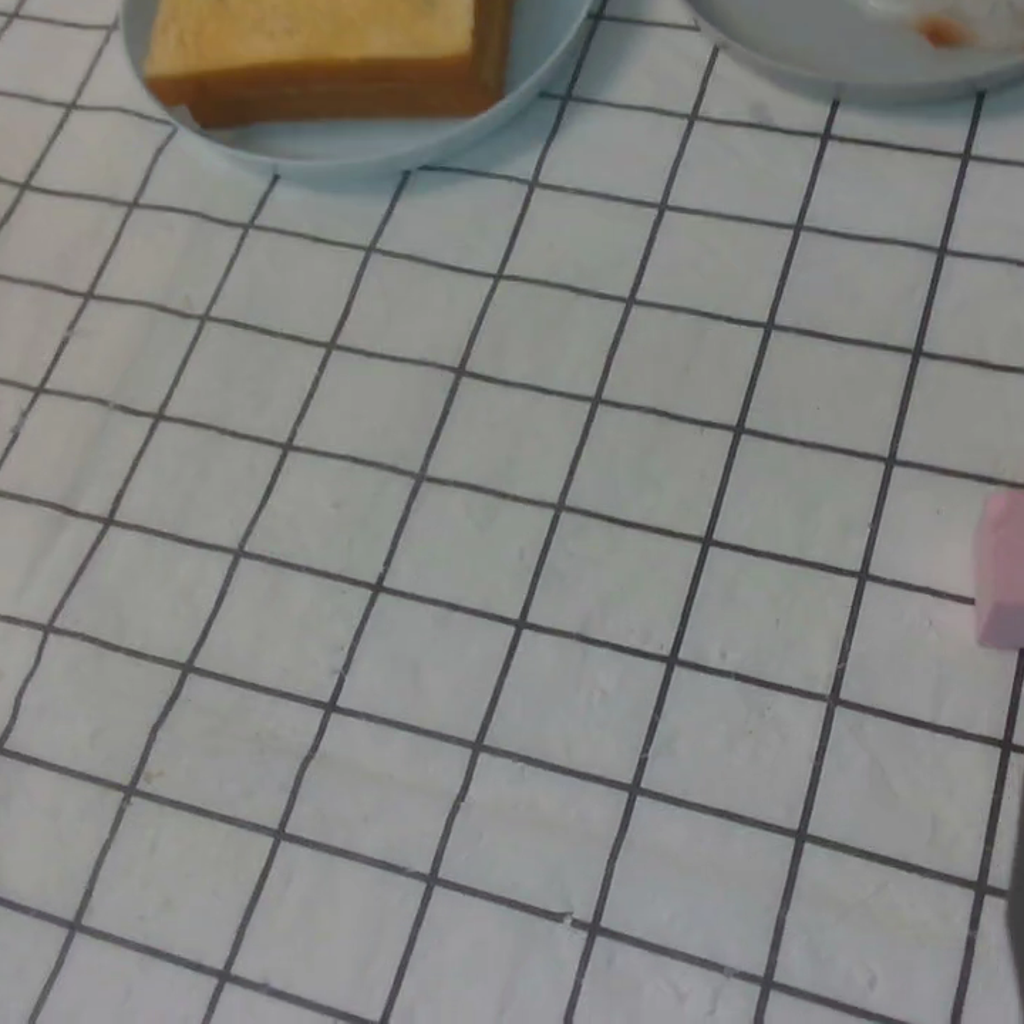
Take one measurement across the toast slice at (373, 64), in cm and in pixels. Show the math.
Actual span ~ 12.7 cm
Edge pixels: (144, 64), (507, 64)
Span in the image = 507 - 144 = 363 px
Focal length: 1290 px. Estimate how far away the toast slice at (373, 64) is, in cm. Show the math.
Distance from the camera = focal length * actual span / span in the image = 1290 * 12.7 / 363 = 45.1 cm
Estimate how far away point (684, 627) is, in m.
0.389
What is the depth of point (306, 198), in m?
0.475
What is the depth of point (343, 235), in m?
0.466
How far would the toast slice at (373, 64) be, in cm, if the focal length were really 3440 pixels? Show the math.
Distance from the camera = focal length * actual span / span in the image = 3440 * 12.7 / 363 = 120.4 cm
